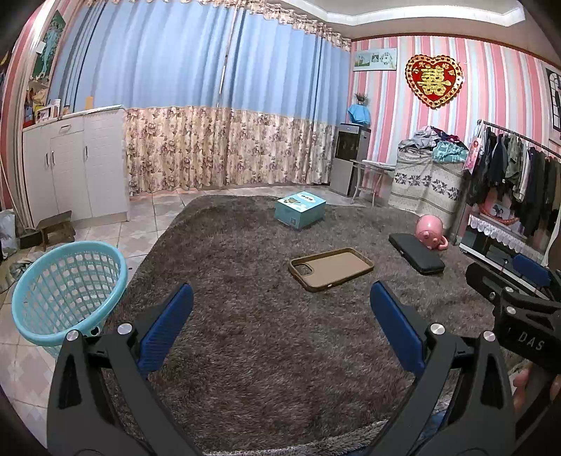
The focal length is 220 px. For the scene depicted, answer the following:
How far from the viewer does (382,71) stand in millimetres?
2303

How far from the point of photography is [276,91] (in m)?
2.32

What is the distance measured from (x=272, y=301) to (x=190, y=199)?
79.97 inches

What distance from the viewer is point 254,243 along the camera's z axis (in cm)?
39.6

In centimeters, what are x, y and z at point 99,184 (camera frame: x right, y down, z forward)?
(-138.5, -30.1, 122.1)

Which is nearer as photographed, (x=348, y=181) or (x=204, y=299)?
(x=204, y=299)

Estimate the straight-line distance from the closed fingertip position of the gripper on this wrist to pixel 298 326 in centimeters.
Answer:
13.7

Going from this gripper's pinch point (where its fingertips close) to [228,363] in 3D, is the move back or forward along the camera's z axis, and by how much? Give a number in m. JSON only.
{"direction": "forward", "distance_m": 0.047}

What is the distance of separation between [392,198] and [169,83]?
267.0 centimetres

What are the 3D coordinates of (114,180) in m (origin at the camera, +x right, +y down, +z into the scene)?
(-1.275, -0.333, 1.302)

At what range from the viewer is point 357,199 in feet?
9.29

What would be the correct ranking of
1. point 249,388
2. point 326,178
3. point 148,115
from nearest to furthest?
1. point 249,388
2. point 148,115
3. point 326,178

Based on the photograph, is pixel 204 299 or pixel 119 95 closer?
pixel 204 299

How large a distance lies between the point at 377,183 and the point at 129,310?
9.802ft

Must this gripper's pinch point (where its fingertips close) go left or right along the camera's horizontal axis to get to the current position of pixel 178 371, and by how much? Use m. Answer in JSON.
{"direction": "left", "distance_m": 0.095}

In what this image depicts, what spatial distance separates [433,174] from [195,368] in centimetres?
233.2

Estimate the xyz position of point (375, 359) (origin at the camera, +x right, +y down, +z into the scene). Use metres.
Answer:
(0.105, 0.148, 0.187)

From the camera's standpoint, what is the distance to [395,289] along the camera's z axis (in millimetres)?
304

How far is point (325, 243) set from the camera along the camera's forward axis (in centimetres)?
43.5

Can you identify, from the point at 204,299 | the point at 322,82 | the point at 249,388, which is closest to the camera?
the point at 249,388

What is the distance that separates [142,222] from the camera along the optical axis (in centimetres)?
147.0

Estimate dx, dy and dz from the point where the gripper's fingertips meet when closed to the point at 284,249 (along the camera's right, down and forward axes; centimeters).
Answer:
(0.9, 1.3, 26.4)

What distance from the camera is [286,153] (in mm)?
2792

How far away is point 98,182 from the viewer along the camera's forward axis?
1210 mm

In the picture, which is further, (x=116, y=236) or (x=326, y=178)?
(x=326, y=178)

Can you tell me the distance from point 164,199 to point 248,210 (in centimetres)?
185.0

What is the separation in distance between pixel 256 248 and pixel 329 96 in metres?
3.08
